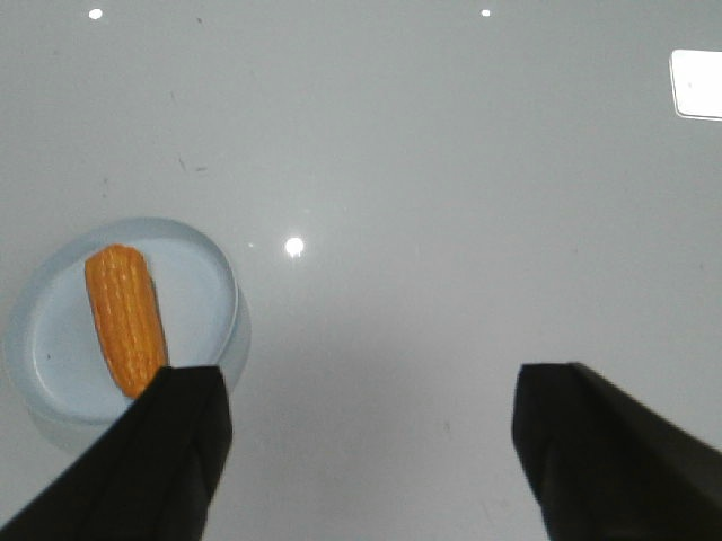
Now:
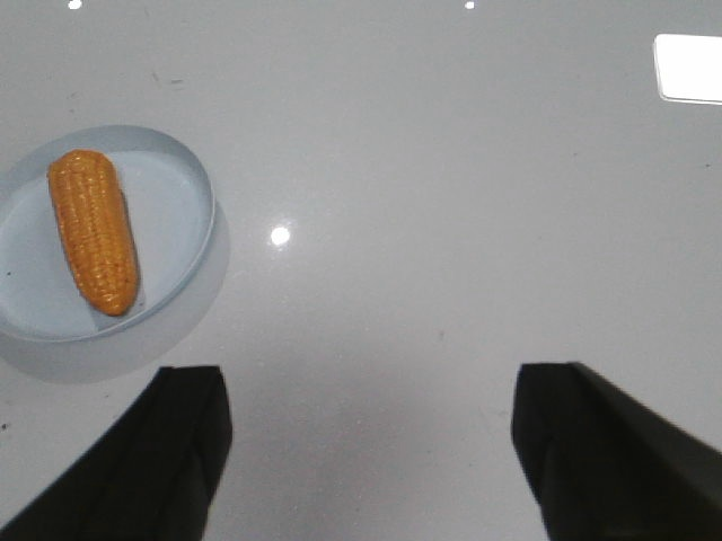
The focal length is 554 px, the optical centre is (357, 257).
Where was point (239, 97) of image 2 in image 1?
[259, 185]
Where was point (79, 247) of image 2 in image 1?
[114, 343]
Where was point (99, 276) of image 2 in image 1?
[133, 370]
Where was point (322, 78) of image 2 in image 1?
[335, 168]
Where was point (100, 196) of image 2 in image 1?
[134, 292]
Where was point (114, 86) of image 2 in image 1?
[144, 171]
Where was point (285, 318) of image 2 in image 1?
[299, 408]
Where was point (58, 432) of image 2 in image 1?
hidden
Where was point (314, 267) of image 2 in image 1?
[325, 358]
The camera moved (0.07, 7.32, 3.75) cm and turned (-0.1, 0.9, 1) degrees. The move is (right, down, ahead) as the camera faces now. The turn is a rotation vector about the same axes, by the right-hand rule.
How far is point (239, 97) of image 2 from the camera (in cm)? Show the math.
In image 1: (259, 185)
Lens distortion: small
Without the rotation = (259, 185) rotated by (0.1, -0.9, -1) degrees = (249, 186)
Parallax in y = 186 - 97 = 89 px
Pixels from centre = 186 - 257 = -71 px
Depth = (focal length * move down - pixels from centre * move ahead) / parallax = (554 * 7.32 - (-71) * 3.75) / 89 = (4055.28 - (-266.25)) / 89 = 4321.53 / 89 = 48.6 cm
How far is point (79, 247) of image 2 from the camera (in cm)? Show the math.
In image 1: (114, 343)
Lens distortion: small
Without the rotation = (114, 343) rotated by (0.1, -0.9, -1) degrees = (105, 347)
Parallax in y = 347 - 247 = 100 px
Pixels from centre = 347 - 257 = 90 px
Depth = (focal length * move down - pixels from centre * move ahead) / parallax = (554 * 7.32 - 90 * 3.75) / 100 = (4055.28 - 337.5) / 100 = 3717.78 / 100 = 37.2 cm
